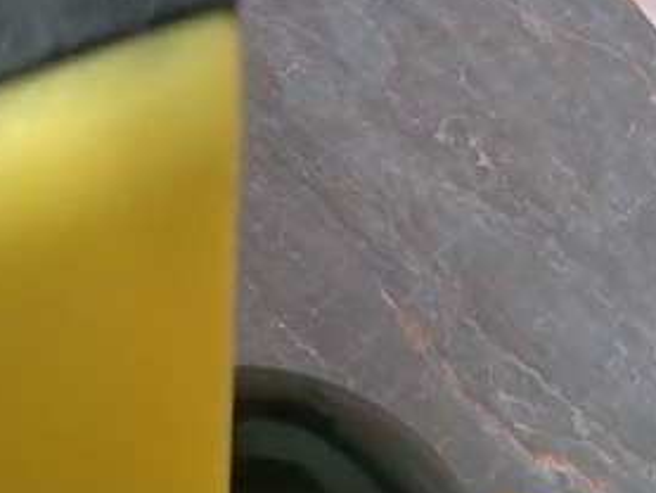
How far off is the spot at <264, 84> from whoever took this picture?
The depth is 17.9 in.
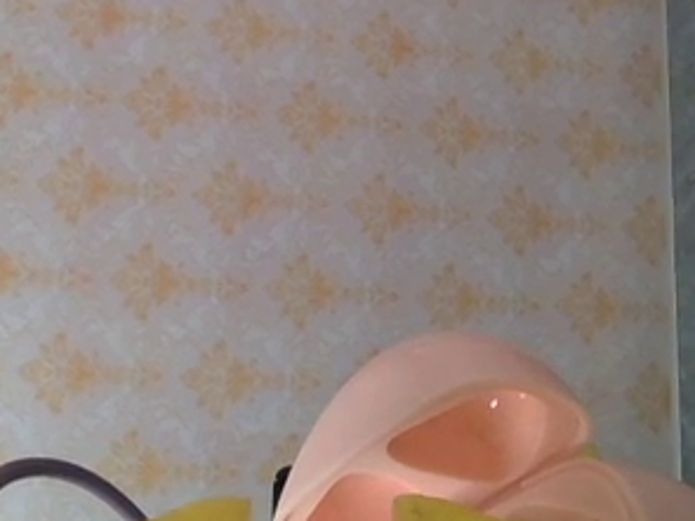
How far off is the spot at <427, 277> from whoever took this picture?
The depth is 30.4 in.
